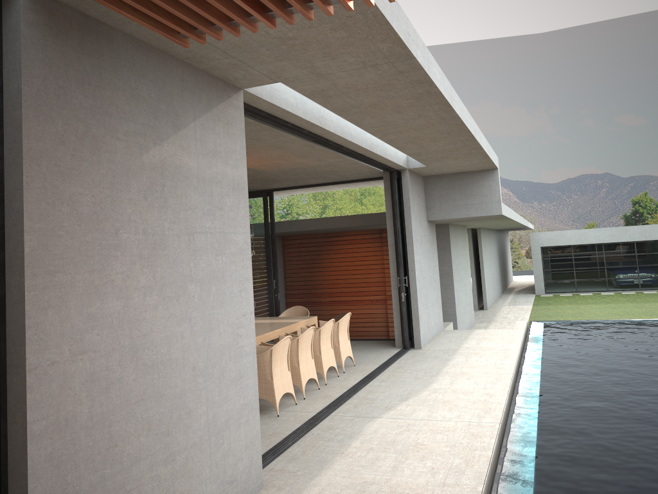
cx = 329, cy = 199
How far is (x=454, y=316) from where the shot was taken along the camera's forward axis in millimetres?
14083

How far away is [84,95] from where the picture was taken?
314cm

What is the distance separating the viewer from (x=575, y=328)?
450 inches

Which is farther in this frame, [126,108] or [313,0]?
[126,108]

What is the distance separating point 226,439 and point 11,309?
203 cm

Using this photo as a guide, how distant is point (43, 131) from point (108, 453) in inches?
68.3

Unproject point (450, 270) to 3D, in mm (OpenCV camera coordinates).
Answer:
(3042, 1777, 14186)

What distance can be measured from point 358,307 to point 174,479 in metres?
12.0

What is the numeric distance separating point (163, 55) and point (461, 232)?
13.5 meters

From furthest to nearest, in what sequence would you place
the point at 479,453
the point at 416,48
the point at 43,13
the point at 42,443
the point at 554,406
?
1. the point at 554,406
2. the point at 479,453
3. the point at 416,48
4. the point at 43,13
5. the point at 42,443

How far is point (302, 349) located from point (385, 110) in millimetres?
3306

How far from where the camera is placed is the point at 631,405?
6.11 m

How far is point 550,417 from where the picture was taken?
232 inches

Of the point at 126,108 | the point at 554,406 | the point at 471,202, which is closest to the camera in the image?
the point at 126,108

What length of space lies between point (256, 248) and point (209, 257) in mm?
8311

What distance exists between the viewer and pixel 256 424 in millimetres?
4543

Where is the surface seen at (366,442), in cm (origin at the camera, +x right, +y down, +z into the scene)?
(36, 234, 545)

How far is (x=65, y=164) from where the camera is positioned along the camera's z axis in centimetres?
296

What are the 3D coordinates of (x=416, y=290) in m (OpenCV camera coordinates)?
(1.58, 1.65, 10.29)

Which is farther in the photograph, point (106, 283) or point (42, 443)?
point (106, 283)

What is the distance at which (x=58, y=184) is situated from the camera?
9.55 ft

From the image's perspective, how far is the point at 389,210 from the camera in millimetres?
10556

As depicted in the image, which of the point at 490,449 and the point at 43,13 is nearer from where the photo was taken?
the point at 43,13
